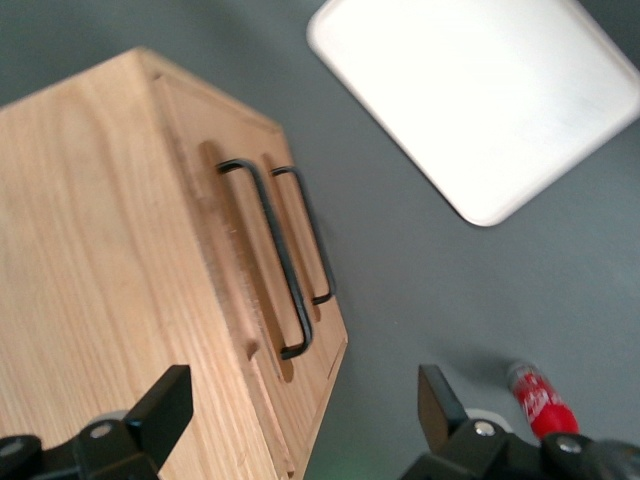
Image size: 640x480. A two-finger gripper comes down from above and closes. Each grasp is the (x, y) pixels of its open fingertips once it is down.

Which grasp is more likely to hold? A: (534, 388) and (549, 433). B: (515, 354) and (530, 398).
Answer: A

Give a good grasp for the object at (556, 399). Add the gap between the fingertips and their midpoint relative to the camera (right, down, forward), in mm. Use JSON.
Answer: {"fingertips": [[517, 416], [578, 406]], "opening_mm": 71, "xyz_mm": [274, 210, 469]}

